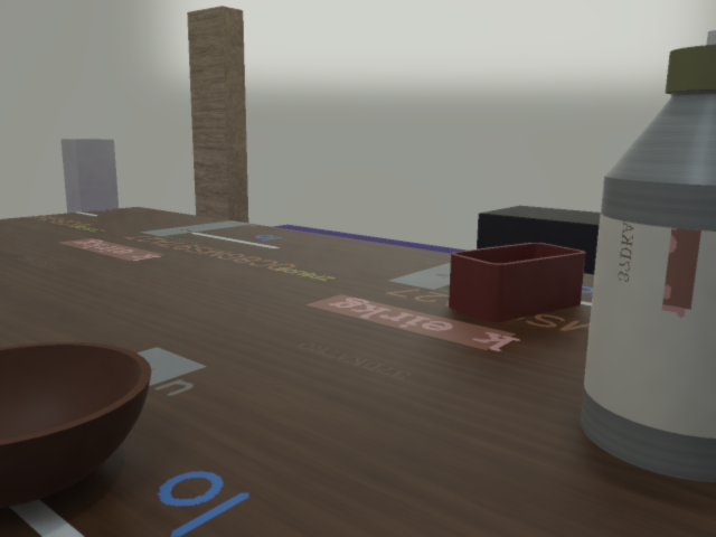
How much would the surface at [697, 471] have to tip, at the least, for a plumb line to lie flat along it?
0°

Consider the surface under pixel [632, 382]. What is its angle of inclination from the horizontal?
90°

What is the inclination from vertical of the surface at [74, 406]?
42°

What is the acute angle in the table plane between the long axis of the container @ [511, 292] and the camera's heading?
57°

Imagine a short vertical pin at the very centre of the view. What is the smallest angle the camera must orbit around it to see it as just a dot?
78°

